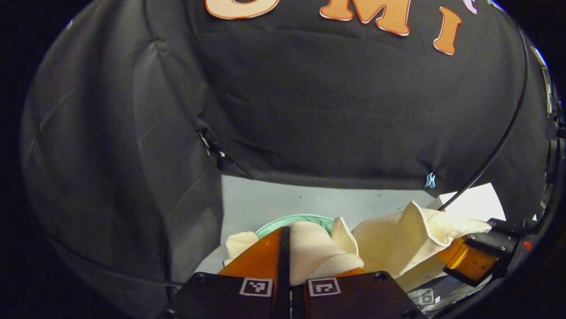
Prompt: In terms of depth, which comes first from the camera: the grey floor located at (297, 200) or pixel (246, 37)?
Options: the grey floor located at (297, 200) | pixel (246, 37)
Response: pixel (246, 37)

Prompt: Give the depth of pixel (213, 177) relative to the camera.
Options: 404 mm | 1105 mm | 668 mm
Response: 1105 mm

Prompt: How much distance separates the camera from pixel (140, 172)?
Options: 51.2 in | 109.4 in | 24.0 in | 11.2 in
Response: 24.0 in

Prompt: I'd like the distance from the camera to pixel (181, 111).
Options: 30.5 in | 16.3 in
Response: 30.5 in

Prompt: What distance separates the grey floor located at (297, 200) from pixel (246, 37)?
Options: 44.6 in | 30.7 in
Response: 44.6 in

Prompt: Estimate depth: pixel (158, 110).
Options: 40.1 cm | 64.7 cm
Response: 64.7 cm

